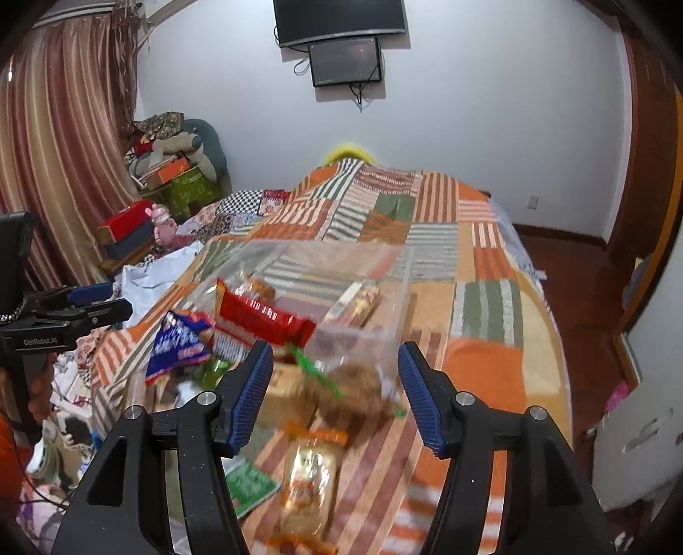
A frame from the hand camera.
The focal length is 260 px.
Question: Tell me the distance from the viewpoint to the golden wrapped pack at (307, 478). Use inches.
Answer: approx. 6.0 in

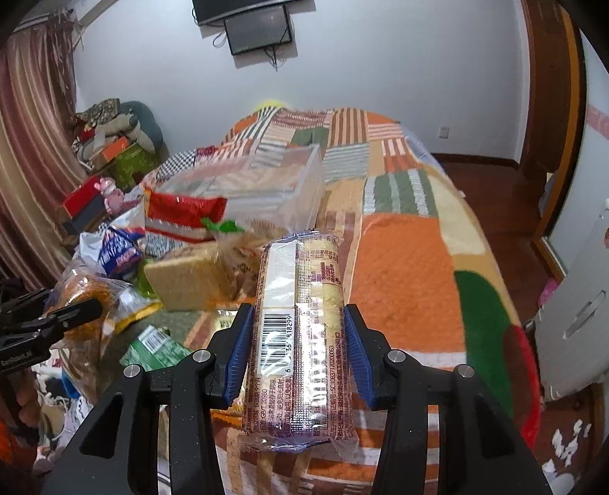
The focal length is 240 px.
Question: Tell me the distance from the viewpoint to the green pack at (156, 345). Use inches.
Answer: approx. 5.9 in

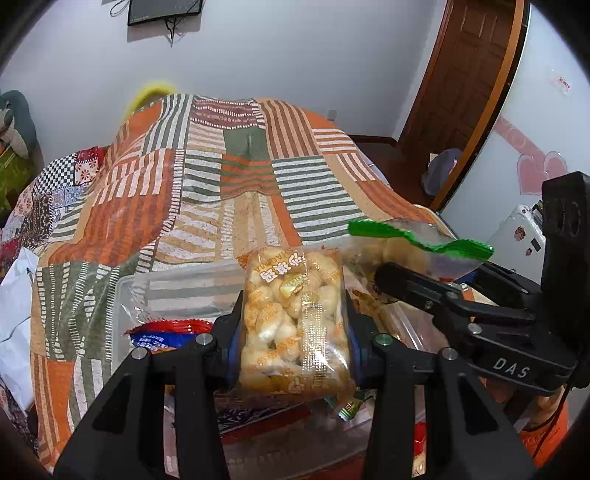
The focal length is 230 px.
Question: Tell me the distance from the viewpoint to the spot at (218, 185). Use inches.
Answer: approx. 16.1 in

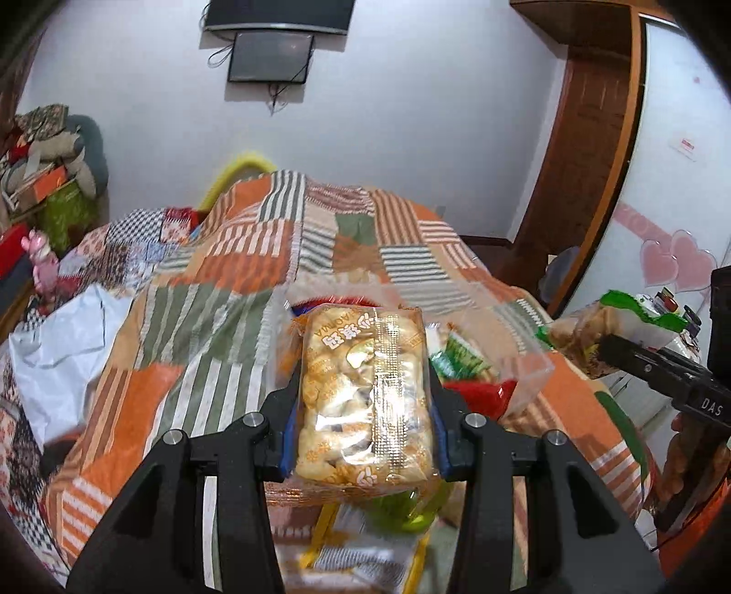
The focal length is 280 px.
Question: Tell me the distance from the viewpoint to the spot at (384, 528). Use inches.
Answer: approx. 5.6 in

